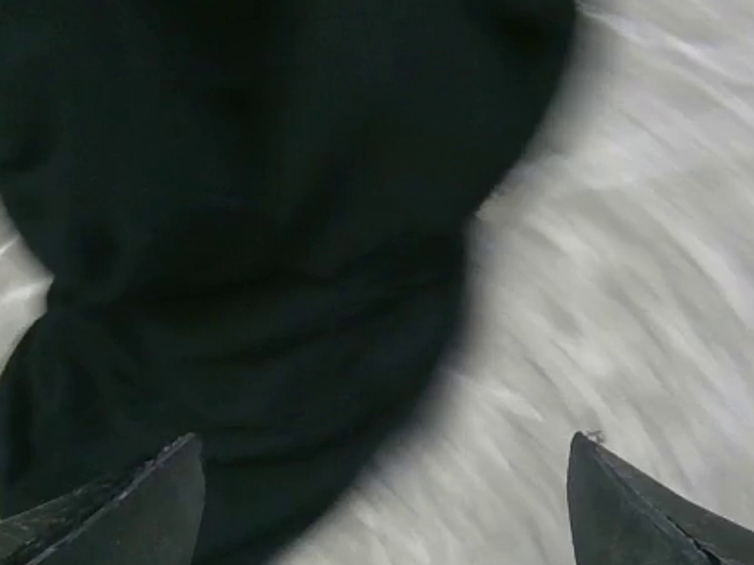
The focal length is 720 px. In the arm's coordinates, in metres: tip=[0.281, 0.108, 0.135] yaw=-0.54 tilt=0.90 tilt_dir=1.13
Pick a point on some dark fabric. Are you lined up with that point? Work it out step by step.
Dark fabric: pixel (244, 138)
Spot straight below the gripper: (439, 420)
Offset right in the image ≈ -0.054 m
Offset up in the image ≈ 0.090 m
Image right, in the arm's axes = (cos(yaw), sin(yaw)) = (cos(-0.54), sin(-0.54)) = (0.858, -0.514)
Image up, in the arm's axes = (-sin(yaw), cos(yaw)) = (0.514, 0.858)
Move = offset right · image right + offset up · image up = -0.054 · (0.858, -0.514) + 0.090 · (0.514, 0.858) = (0.000, 0.105) m
Target = tip + move = (0.281, 0.108) + (0.000, 0.105) = (0.281, 0.213) m
Distance to move = √(0.000² + 0.105²) = 0.105 m
Lined up (within 0.02 m)? 0.105 ≥ 0.02, so no
